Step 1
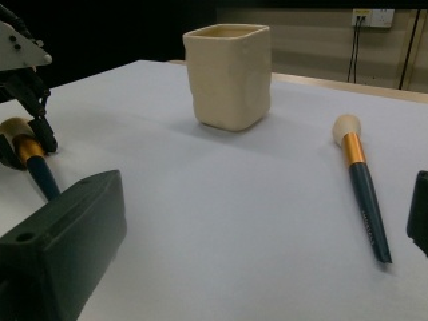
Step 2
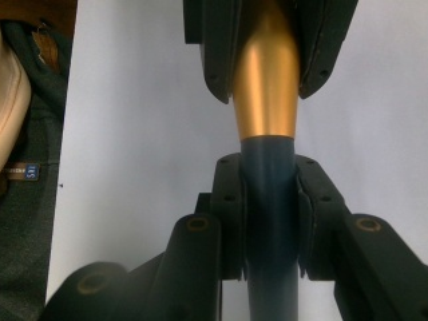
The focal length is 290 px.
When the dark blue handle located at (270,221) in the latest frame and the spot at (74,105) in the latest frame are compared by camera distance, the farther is the spot at (74,105) in the latest frame.
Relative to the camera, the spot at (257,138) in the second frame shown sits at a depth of 76 mm.
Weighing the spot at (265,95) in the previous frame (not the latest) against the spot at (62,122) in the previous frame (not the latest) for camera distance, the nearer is the spot at (265,95) in the previous frame (not the latest).
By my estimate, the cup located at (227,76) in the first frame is 307 mm from the camera.
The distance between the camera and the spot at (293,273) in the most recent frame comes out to 79 mm.
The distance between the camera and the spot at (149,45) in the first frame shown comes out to 1159 mm.
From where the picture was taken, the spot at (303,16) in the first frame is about 1400 mm away.
